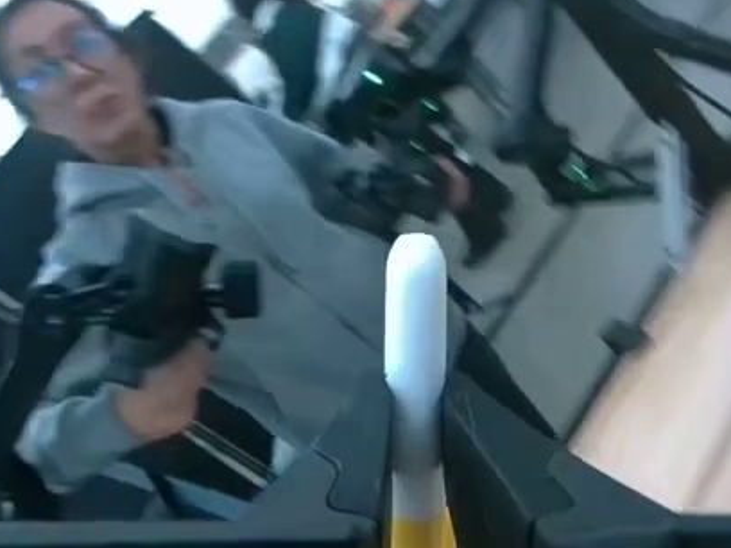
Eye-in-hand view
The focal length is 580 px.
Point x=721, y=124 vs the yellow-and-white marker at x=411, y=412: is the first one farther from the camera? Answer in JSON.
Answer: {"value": true}
